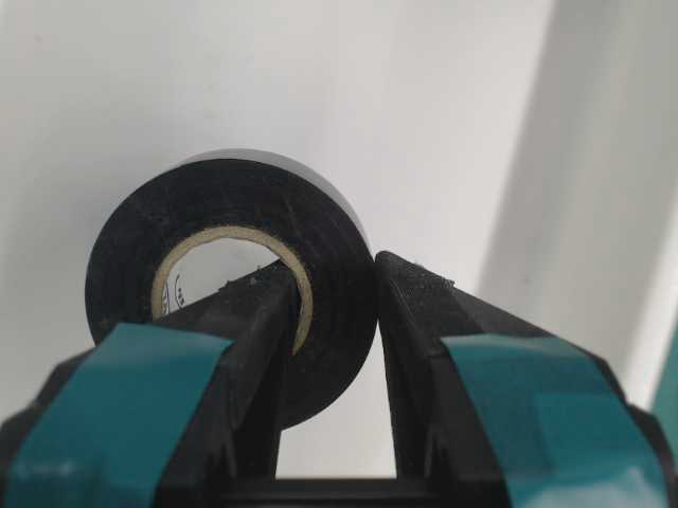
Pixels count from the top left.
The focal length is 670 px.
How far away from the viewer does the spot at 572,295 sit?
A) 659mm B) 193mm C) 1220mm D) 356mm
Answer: B
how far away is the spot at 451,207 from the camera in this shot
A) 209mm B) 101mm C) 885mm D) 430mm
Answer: A
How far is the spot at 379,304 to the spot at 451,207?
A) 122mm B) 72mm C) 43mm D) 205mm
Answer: B
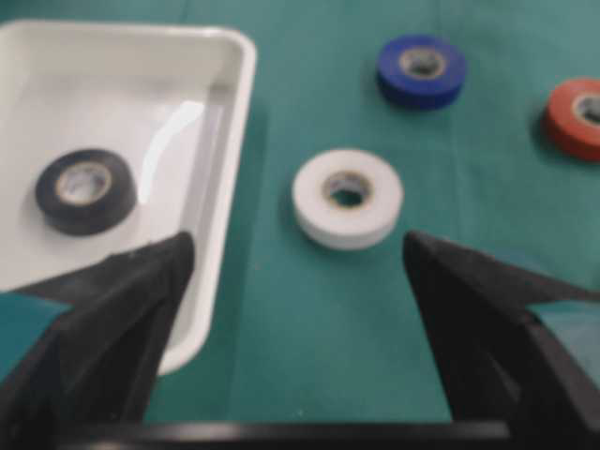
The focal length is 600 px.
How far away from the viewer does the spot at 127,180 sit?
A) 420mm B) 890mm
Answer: A
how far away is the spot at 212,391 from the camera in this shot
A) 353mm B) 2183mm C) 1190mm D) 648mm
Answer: A
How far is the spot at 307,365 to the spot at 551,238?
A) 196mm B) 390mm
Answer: A
